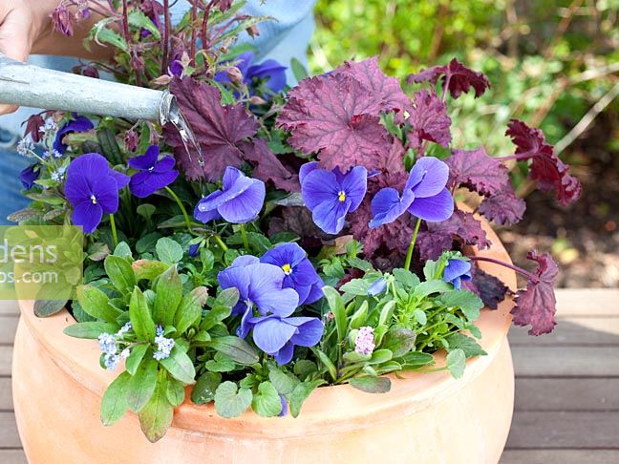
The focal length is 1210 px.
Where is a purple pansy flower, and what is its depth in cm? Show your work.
Pixel: (416, 195)
Opposite edges: (370, 221), (448, 179)
Apparent size = sqrt((448 - 370)^2 + (221 - 179)^2) = 89 px
Physical size: about 7.1 cm
Depth = focal length * physical size / apparent size = 1210 * 7.1 / 89 = 96.5 cm
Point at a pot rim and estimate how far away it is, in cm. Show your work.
Pixel: (324, 398)
Opposite edges: (64, 371), (492, 360)
Apparent size = sqrt((492 - 64)^2 + (371 - 360)^2) = 428 px
Physical size: about 32.4 cm
Depth = focal length * physical size / apparent size = 1210 * 32.4 / 428 = 91.6 cm
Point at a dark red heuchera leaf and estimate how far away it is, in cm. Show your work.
Pixel: (343, 115)
Opposite edges: (288, 140), (400, 88)
Apparent size = sqrt((400 - 288)^2 + (140 - 88)^2) = 123 px
Physical size: about 10.1 cm
Depth = focal length * physical size / apparent size = 1210 * 10.1 / 123 = 99.4 cm
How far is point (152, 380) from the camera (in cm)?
90.2
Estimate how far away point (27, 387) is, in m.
1.008
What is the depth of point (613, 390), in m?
1.217
